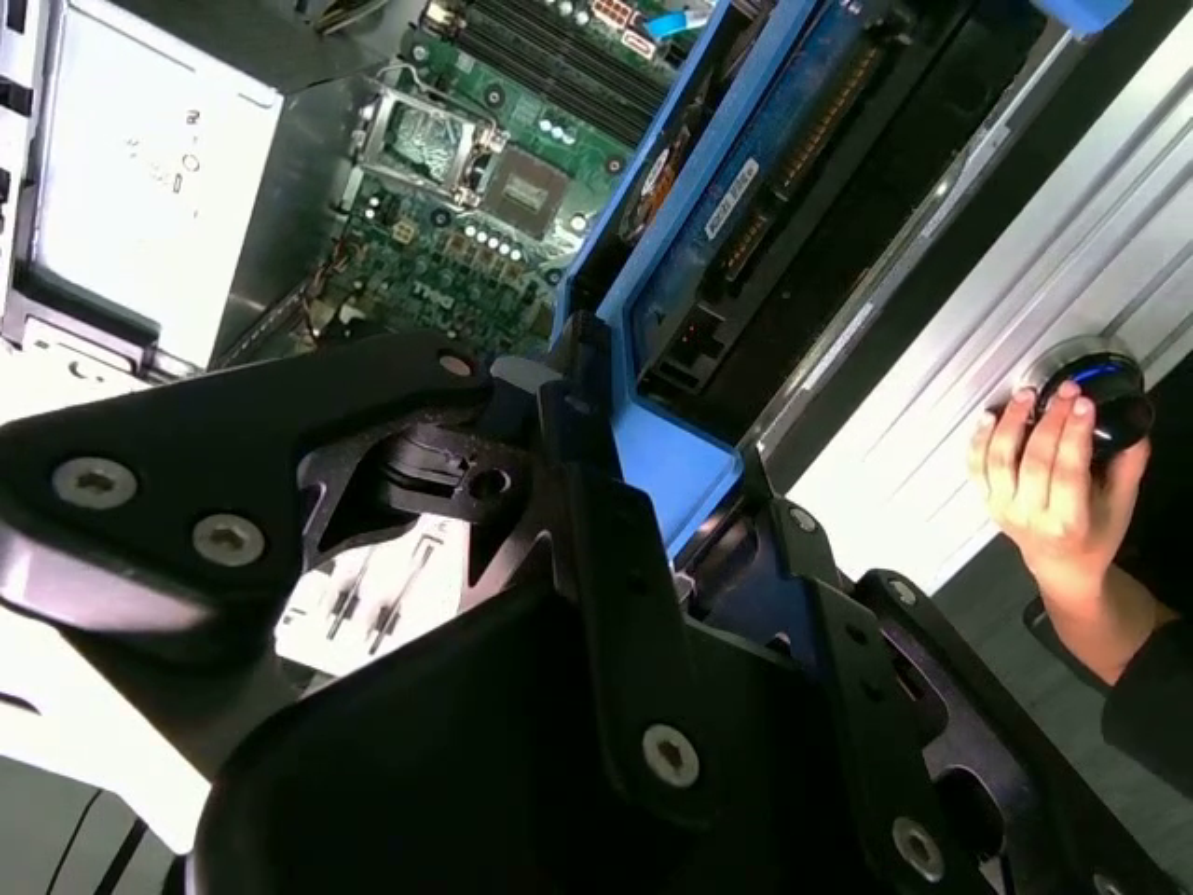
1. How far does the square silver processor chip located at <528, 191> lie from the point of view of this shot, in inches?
approximately 16.6 in
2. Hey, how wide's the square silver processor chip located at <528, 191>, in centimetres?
approximately 4.1 cm
